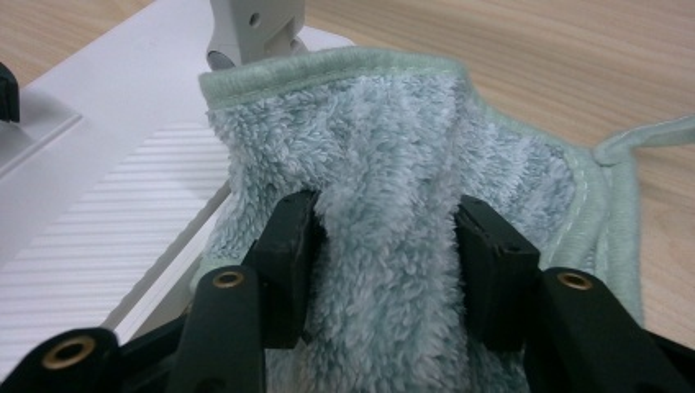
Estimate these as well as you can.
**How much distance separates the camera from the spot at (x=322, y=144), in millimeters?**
Approximately 100 mm.

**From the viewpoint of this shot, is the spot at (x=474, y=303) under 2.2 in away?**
no

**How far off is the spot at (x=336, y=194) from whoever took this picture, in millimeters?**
Estimated at 91 mm.

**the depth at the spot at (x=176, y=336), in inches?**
Roughly 2.4 in.

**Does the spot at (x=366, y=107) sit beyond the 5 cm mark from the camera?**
yes

